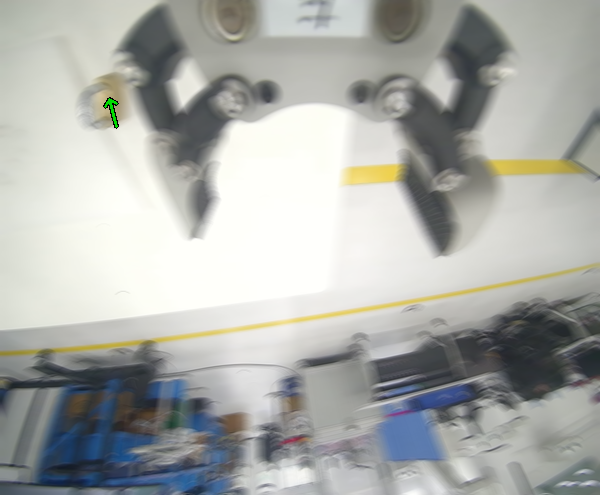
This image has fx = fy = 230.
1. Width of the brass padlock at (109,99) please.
4.0cm.
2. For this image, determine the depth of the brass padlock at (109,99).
19.4cm.
